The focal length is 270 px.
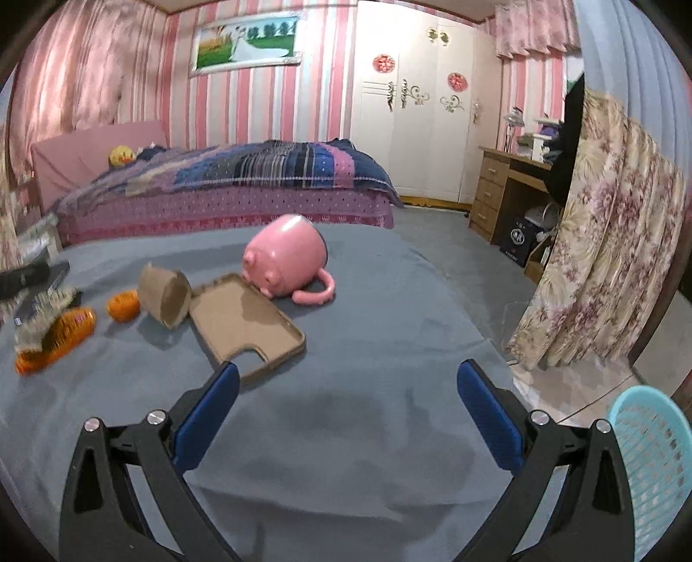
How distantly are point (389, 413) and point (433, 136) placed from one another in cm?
267.2

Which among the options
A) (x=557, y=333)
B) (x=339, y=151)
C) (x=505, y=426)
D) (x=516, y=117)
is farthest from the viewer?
(x=516, y=117)

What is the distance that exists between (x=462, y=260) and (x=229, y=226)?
135.4 centimetres

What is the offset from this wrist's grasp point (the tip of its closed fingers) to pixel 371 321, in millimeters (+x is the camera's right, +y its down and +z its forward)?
(23, 0, 123)

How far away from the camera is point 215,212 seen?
106.3 centimetres

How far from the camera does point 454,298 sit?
0.969 ft

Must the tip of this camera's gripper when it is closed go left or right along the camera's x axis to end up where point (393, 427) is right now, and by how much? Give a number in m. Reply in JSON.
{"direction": "right", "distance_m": 0.030}

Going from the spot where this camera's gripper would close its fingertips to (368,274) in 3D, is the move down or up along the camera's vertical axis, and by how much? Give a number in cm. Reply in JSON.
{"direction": "up", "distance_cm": 4.8}

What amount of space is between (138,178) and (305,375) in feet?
4.747

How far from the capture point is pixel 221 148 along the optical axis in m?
2.046

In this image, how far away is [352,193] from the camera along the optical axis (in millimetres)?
1090

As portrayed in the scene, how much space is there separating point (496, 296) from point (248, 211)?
1.283m

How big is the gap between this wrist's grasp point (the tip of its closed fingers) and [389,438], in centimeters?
7.5

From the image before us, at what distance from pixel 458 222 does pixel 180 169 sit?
2205mm

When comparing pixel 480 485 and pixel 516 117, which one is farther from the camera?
pixel 516 117

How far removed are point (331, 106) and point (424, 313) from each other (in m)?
3.002

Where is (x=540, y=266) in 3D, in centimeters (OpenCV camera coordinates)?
(124.6, -10.7, 138.3)

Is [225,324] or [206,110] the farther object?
[206,110]

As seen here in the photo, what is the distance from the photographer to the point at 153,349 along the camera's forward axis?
0.195m

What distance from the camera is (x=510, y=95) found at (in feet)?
6.038

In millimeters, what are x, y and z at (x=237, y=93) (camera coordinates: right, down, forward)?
(-1233, -2146, 2248)

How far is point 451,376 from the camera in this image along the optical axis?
0.643ft

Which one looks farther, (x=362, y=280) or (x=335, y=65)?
(x=335, y=65)

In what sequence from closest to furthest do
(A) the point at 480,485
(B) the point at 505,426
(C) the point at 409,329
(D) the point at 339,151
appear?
(B) the point at 505,426
(A) the point at 480,485
(C) the point at 409,329
(D) the point at 339,151

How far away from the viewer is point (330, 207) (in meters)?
1.113

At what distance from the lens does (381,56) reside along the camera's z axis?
1.759 m

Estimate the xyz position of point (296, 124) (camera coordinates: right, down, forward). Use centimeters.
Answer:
(-56.1, -178.1, 256.3)
